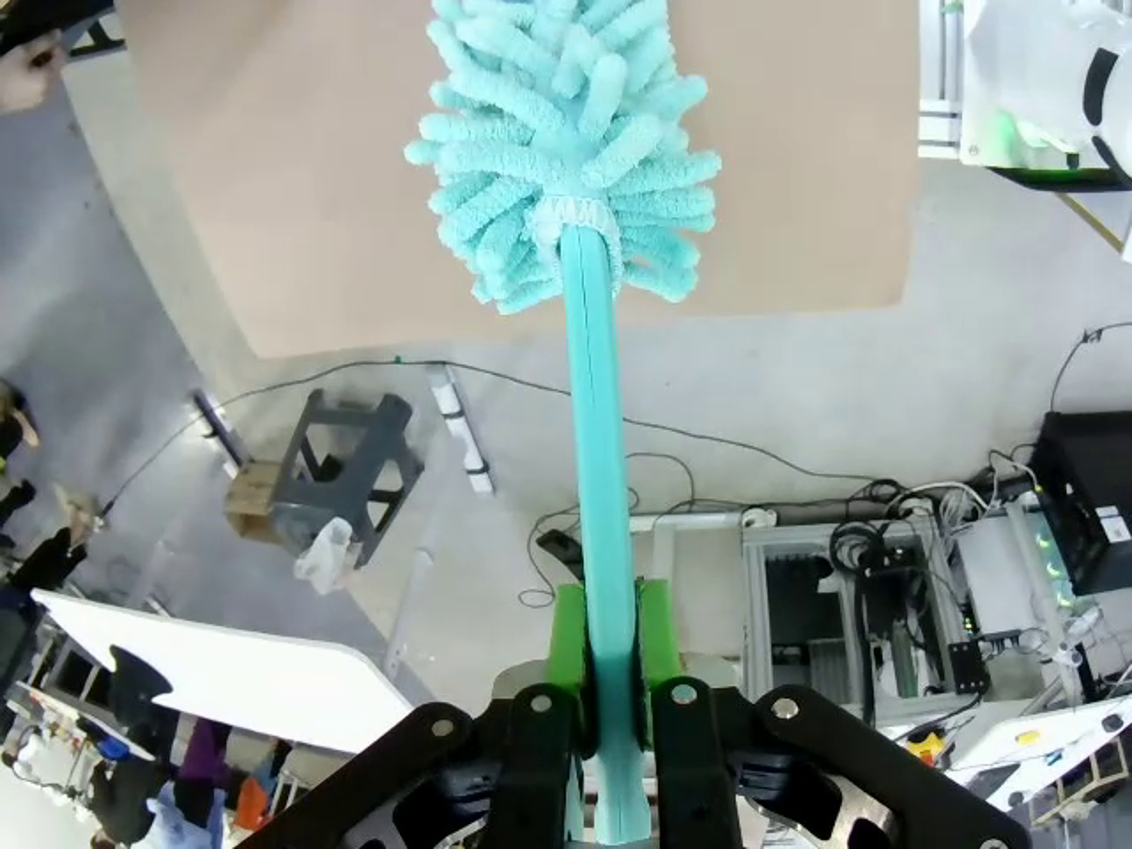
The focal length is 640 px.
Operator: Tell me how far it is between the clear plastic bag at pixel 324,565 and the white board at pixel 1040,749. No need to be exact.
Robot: 200 cm
